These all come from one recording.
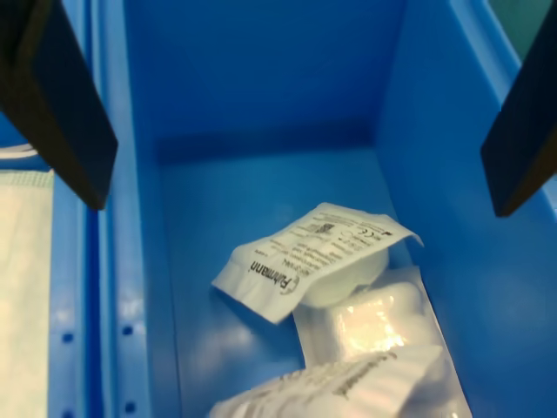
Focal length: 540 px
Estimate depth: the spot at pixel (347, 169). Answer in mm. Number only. 321
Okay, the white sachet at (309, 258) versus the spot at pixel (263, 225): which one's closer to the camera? white sachet at (309, 258)
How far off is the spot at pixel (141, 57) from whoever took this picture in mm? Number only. 253
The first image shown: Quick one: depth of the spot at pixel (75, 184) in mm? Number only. 107
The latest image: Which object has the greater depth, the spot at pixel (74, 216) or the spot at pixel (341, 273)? spot at pixel (341, 273)
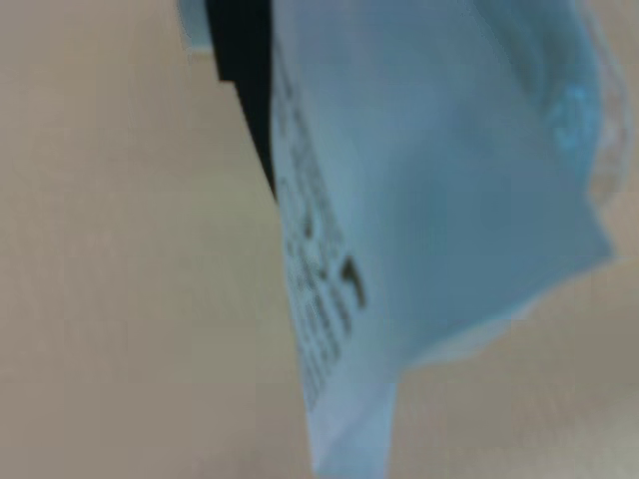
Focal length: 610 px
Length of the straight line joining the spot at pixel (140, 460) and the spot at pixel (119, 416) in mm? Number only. 17
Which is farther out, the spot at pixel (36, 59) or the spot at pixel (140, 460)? spot at pixel (36, 59)
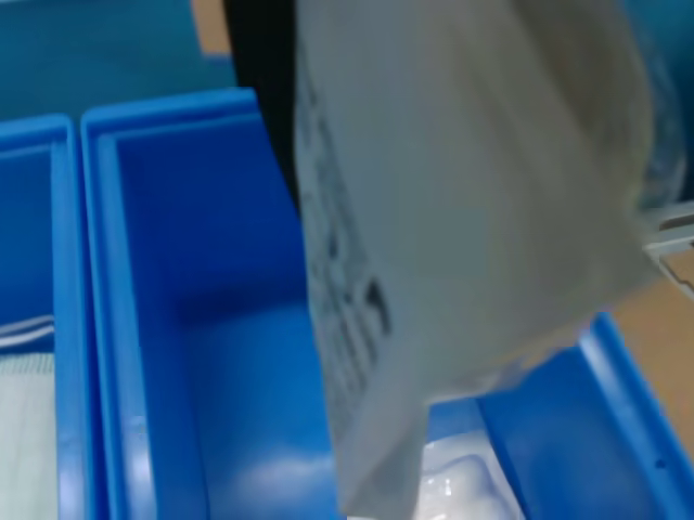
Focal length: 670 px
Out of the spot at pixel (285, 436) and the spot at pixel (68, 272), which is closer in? spot at pixel (68, 272)
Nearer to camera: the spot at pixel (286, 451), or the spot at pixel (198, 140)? spot at pixel (198, 140)
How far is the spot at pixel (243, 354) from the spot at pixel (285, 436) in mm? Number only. 46
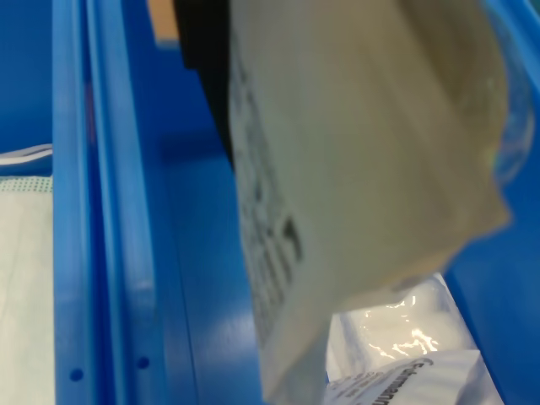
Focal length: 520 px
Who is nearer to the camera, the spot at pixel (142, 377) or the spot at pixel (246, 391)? spot at pixel (142, 377)
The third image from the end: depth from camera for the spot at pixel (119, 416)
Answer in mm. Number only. 217
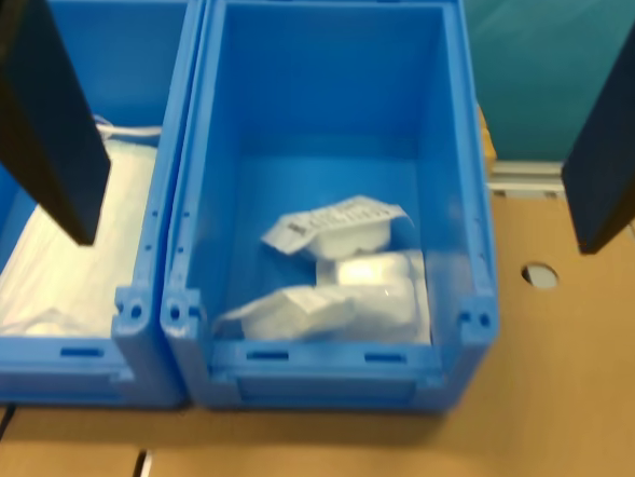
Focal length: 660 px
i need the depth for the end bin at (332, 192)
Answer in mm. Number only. 473
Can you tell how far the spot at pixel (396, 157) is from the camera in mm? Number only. 491
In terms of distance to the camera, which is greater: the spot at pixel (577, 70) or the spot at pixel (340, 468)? spot at pixel (577, 70)
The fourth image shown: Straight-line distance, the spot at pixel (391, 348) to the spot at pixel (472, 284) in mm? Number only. 52
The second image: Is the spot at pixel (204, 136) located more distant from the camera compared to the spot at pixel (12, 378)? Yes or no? Yes.
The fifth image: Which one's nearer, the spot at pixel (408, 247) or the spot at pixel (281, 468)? spot at pixel (281, 468)
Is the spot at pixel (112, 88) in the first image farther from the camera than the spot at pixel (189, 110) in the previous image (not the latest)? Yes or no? No.
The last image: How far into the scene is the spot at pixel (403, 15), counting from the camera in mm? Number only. 407
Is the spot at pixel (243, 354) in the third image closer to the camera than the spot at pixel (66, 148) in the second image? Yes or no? No.
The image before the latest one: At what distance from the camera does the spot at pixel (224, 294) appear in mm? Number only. 254
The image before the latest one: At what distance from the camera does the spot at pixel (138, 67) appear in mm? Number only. 214
